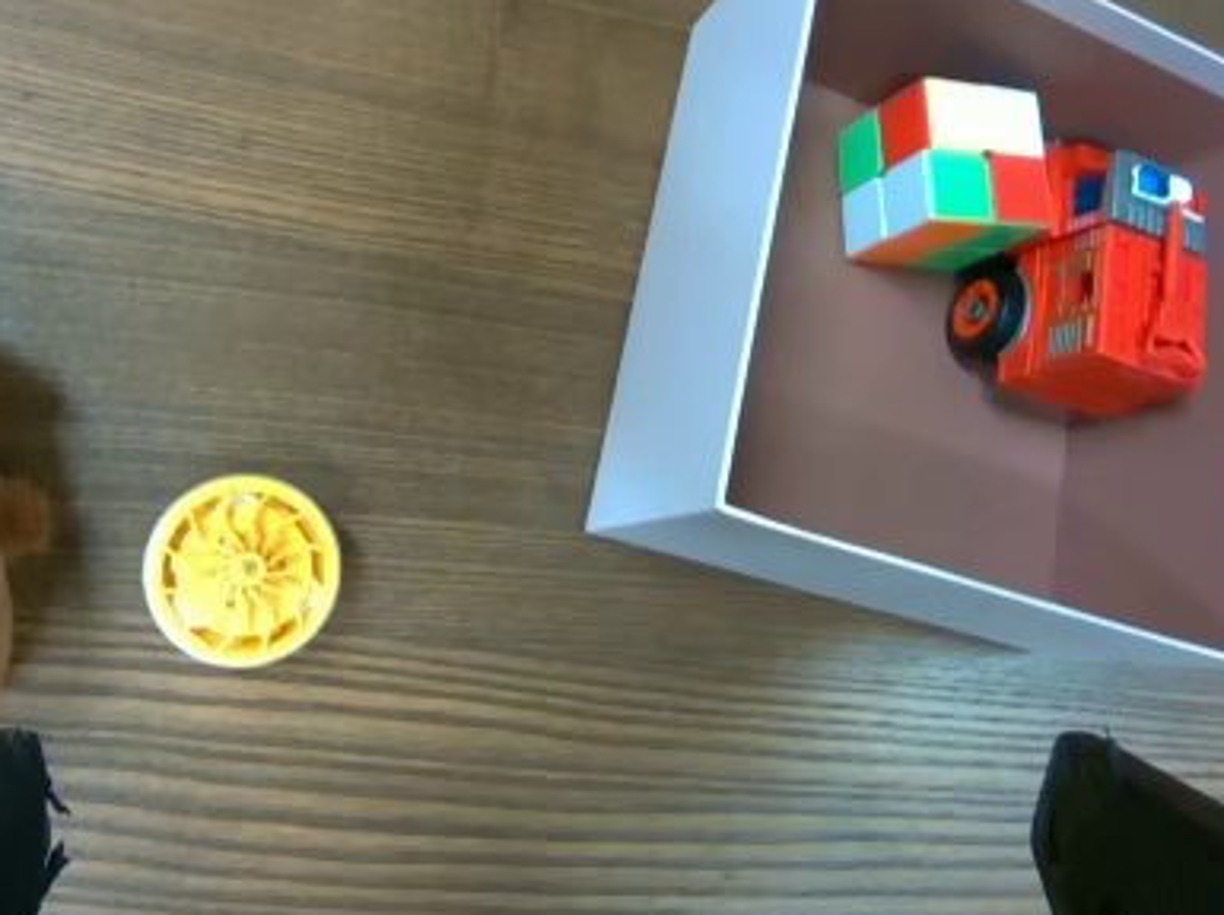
(1) Reading the objects left to right like words in a sentence, does the yellow disc come after or before the colour-tiled cube near (939,157)?
Solution: before
(2) For a loop over y counting down from height-1 in top-left-origin pixel coordinates, which is reached first, the colour-tiled cube near (939,157) or the yellow disc?
Solution: the yellow disc
(3) Should I advise someone starting from the yellow disc to search to the left in the image for the colour-tiled cube near (939,157)?
Solution: no
(4) Suppose you tipped the photo onto its side so its top edge faced right. Which of the yellow disc or the colour-tiled cube near (939,157) would sit nearer the left edge?
Solution: the yellow disc
